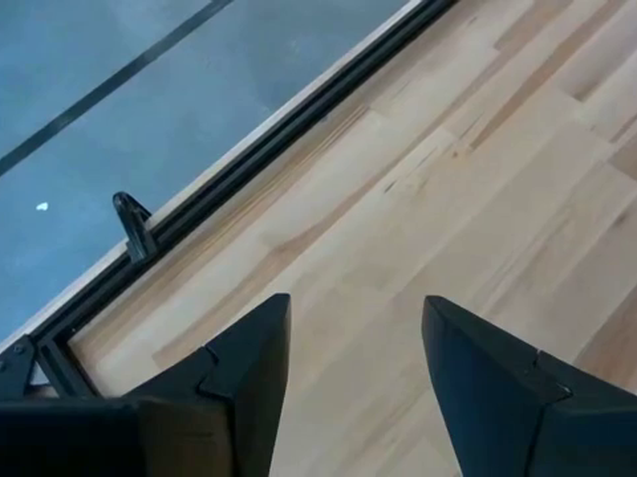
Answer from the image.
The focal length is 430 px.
Query: Please report the distance between the lens and the surface at (x=78, y=203).
1: 155.9 centimetres
2: 40.1 centimetres
3: 307.3 centimetres
4: 79.1 centimetres
Result: 1
Query: Measure the surface at (x=272, y=227) to the surface at (x=282, y=237), straight line.
1: 1.5 centimetres
2: 14.3 centimetres
3: 6.7 centimetres
4: 3.2 centimetres
Result: 1
Query: Find the depth of the surface at (x=282, y=237).
1: 40.7 centimetres
2: 73.4 centimetres
Result: 1
